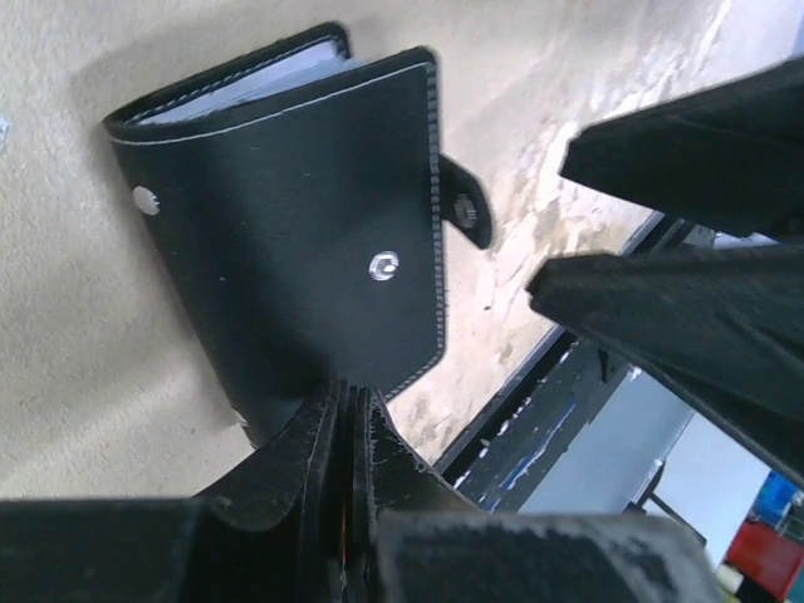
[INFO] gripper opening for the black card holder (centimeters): 8
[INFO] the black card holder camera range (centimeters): 12
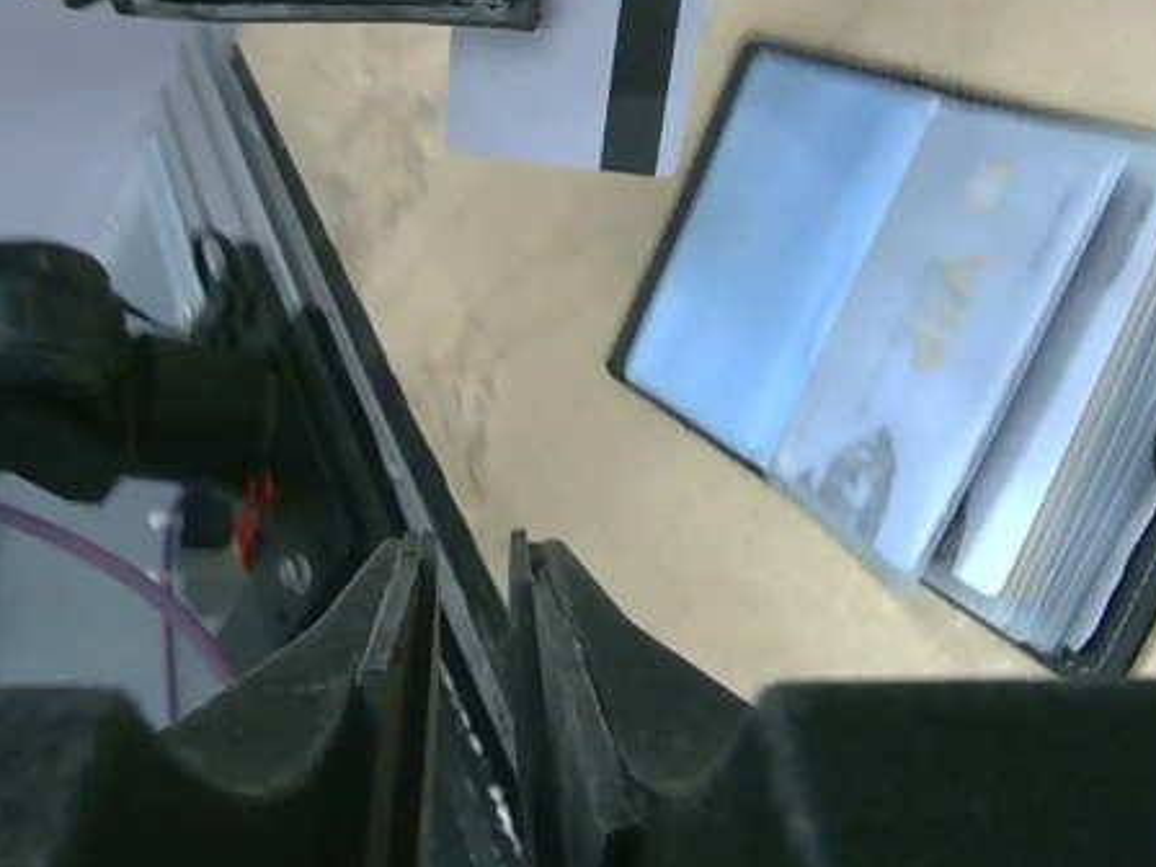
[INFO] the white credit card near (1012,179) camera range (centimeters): 23
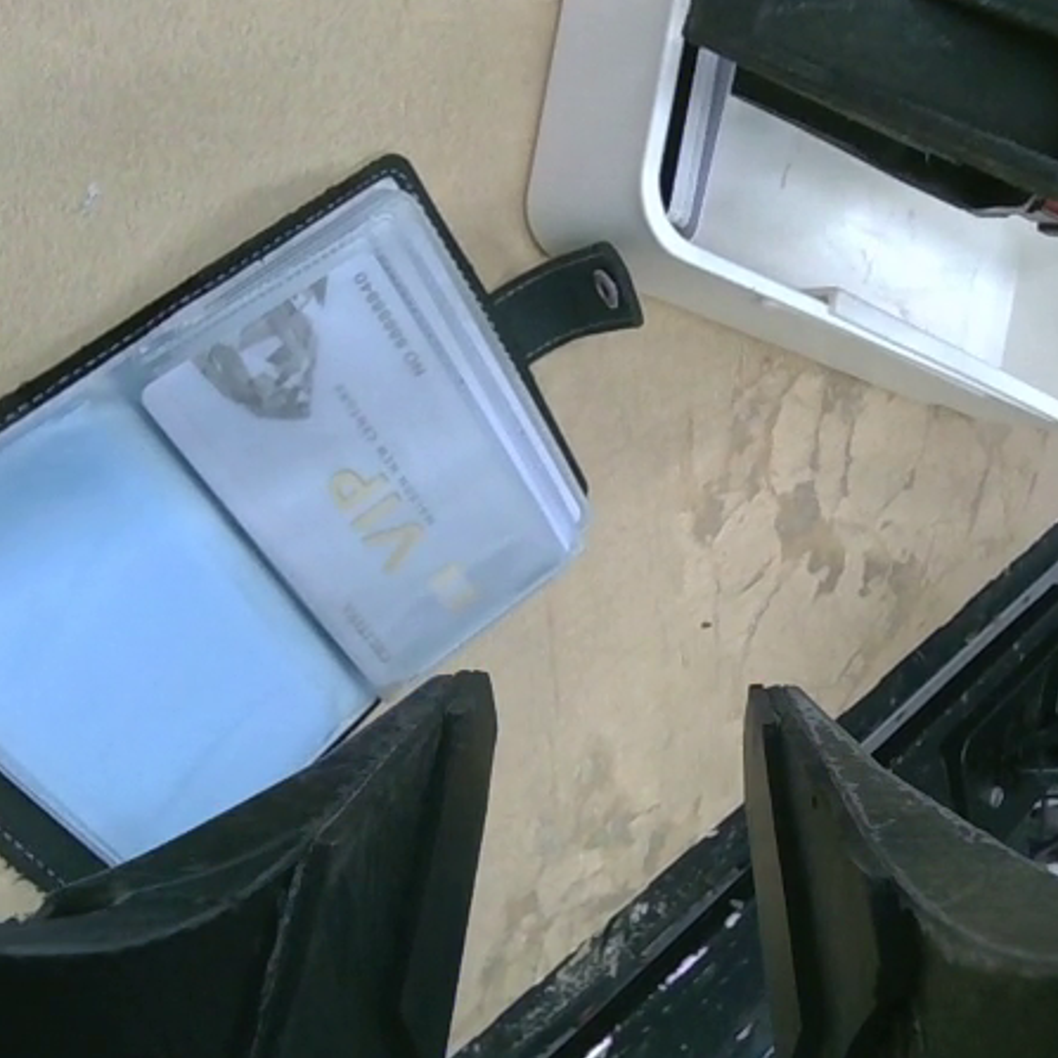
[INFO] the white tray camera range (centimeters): 42
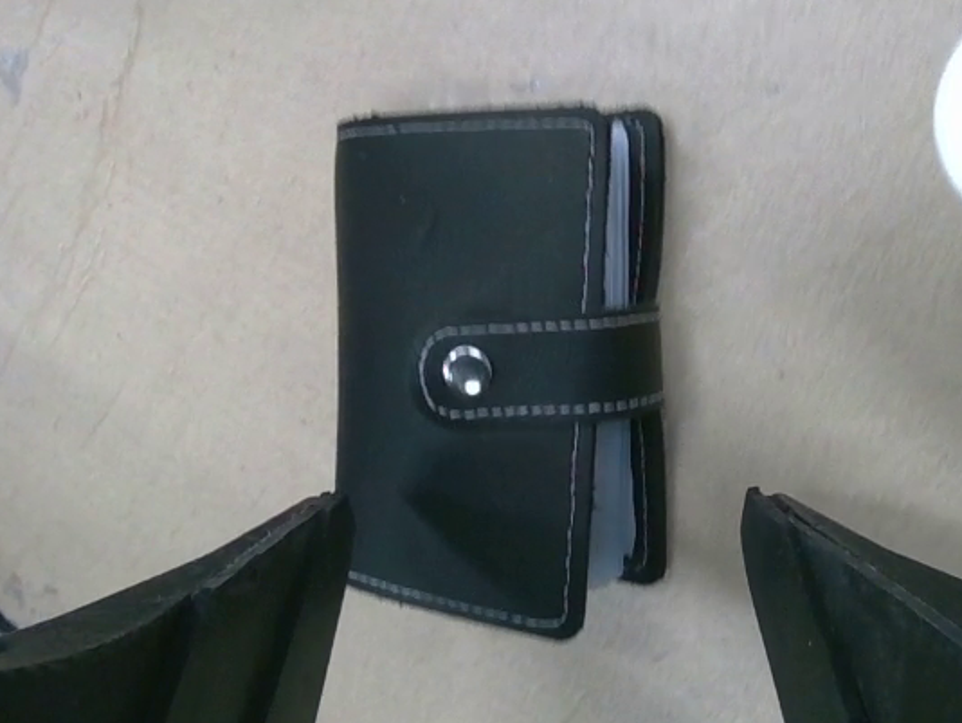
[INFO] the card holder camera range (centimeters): 15
